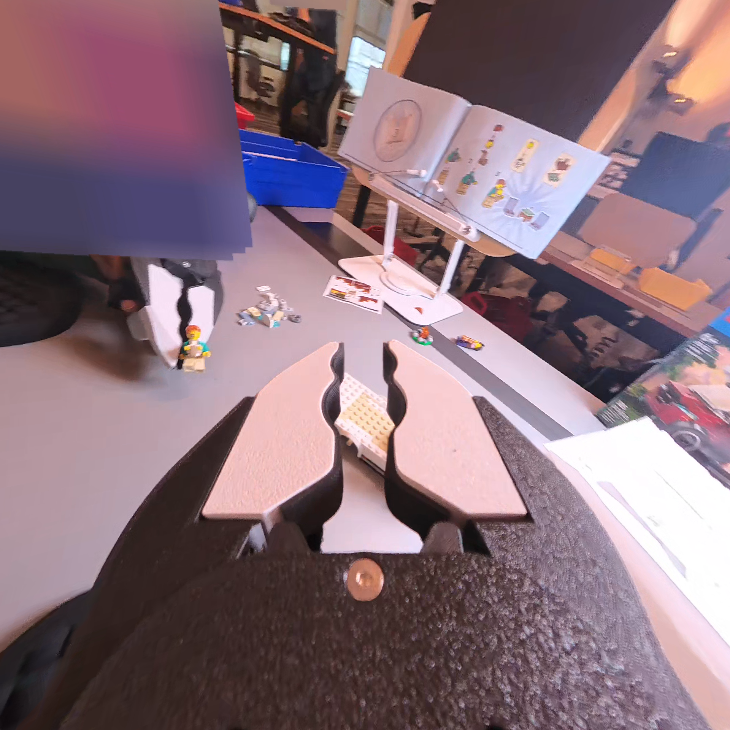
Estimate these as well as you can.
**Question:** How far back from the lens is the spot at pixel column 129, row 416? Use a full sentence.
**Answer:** The scene depth at the spot at pixel column 129, row 416 is 0.261 m.

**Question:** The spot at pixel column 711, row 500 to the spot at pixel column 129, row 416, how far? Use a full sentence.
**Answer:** Taking depth into account, the spot at pixel column 711, row 500 and the spot at pixel column 129, row 416 are 0.565 m apart.

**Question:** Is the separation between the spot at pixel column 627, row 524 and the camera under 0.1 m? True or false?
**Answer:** False

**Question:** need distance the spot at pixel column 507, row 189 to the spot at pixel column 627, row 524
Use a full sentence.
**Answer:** The distance separating the spot at pixel column 507, row 189 and the spot at pixel column 627, row 524 is roughly 0.397 m.

